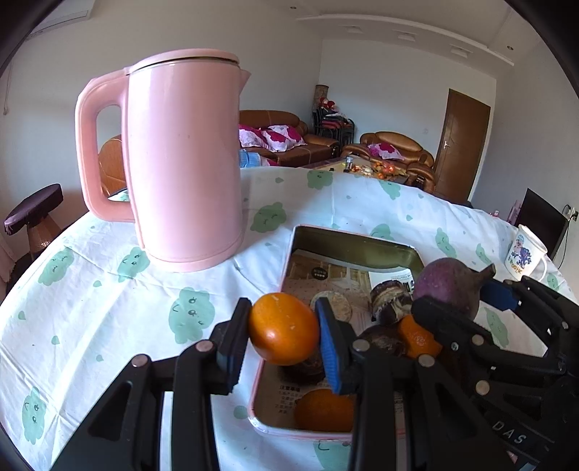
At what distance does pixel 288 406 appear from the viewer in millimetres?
127

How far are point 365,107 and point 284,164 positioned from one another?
258.8 cm

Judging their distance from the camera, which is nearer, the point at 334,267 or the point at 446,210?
the point at 334,267

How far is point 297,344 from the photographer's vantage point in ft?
0.301

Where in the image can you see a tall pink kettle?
[181, 163]

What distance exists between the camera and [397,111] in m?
3.092

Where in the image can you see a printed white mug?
(525, 254)

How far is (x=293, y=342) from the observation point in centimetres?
9.1

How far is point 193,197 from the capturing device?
197 mm

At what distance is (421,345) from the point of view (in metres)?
0.137

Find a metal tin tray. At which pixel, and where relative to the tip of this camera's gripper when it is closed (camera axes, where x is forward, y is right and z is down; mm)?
[347,241], offset (115, 74, -42)

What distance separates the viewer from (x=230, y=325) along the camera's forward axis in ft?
0.301

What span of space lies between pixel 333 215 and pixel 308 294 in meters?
0.159

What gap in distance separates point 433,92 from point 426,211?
13.872 feet

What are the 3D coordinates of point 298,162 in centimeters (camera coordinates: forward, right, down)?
(244.0, 17.0, -99.8)

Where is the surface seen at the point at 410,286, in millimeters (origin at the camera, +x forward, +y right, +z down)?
(226, 149, 45)

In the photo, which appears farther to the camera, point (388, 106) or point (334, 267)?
point (388, 106)

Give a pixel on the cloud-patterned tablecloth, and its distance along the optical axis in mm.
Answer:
[109, 297], 181 mm

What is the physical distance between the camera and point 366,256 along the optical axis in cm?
25.2

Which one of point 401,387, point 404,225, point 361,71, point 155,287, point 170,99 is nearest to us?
point 401,387

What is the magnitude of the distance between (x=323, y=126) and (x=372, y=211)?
151.23 inches
